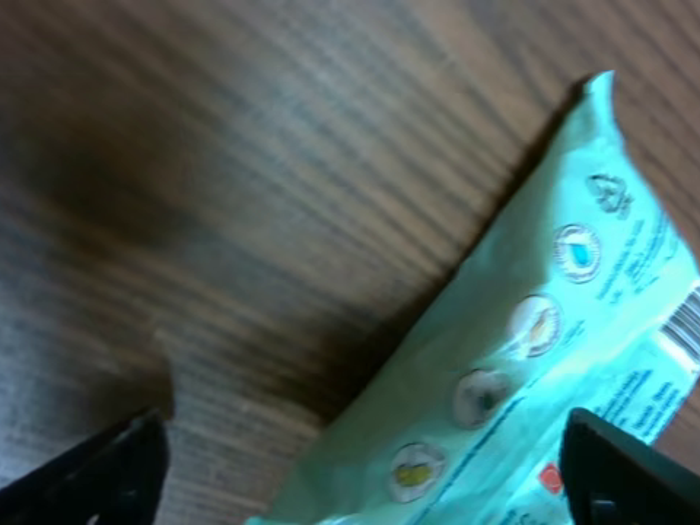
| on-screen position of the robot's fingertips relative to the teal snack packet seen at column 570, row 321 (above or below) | below |
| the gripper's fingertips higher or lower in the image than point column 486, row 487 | higher |
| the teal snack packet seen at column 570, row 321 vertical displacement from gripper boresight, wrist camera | up 1.6 cm |
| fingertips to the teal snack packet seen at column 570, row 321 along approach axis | 1.6 cm |
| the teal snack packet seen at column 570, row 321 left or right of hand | right |
